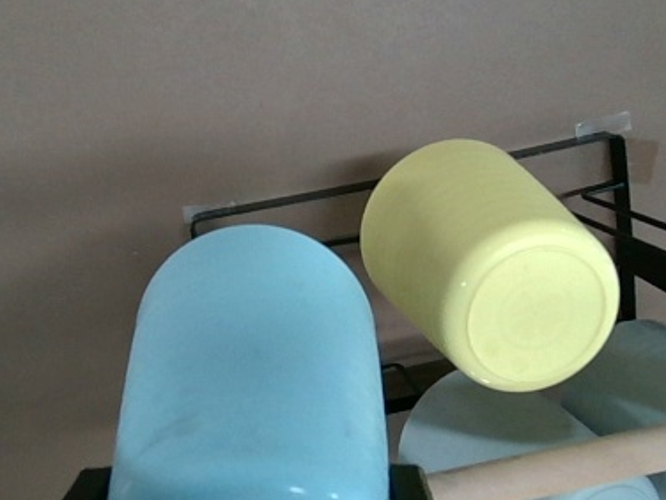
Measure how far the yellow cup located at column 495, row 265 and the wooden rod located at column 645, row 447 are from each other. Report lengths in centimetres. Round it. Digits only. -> 7
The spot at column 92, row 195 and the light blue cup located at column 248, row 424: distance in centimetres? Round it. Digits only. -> 24
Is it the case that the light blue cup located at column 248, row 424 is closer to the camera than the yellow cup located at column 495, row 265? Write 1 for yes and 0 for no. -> 1
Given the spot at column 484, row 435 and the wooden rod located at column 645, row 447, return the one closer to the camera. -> wooden rod located at column 645, row 447
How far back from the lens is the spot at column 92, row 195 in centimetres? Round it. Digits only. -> 34
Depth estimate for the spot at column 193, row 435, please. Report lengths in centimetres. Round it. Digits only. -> 13
